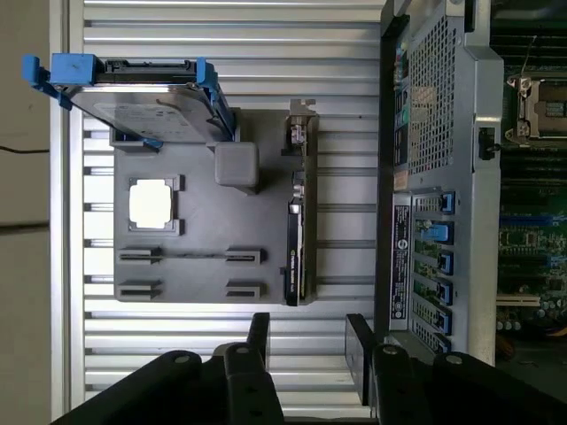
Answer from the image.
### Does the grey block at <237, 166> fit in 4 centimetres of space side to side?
Yes

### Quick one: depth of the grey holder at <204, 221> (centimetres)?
37.3 centimetres

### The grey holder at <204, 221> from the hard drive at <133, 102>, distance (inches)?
6.1 inches

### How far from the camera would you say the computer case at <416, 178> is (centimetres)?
29.6 centimetres

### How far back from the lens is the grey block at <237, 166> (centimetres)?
23.4 centimetres

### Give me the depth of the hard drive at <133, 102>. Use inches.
9.6 inches

